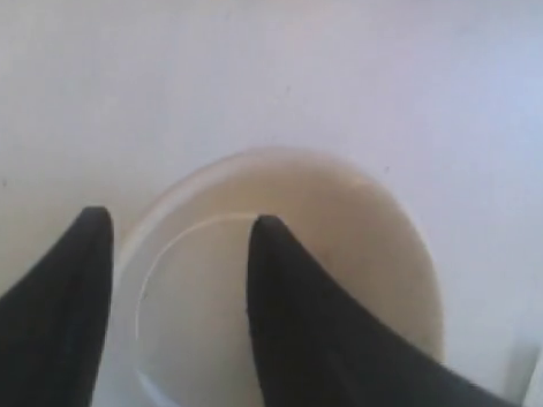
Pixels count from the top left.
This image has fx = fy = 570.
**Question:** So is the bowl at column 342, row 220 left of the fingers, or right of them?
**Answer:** right

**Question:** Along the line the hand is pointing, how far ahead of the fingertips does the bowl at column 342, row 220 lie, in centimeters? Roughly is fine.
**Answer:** about 9 cm

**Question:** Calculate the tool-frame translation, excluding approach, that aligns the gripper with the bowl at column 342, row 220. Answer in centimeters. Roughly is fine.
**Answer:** right: 6 cm / down: 4 cm

